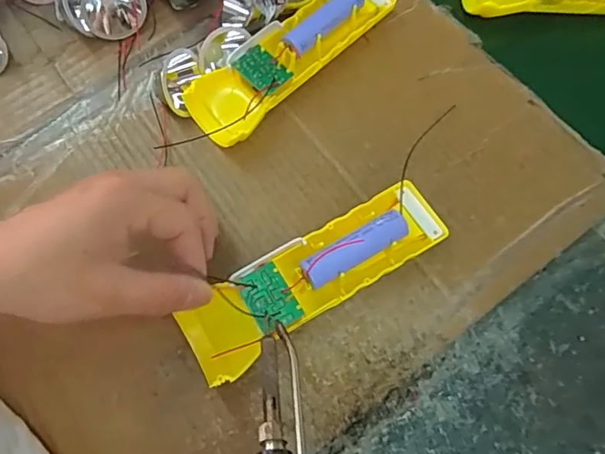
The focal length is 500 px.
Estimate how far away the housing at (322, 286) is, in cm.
28.1
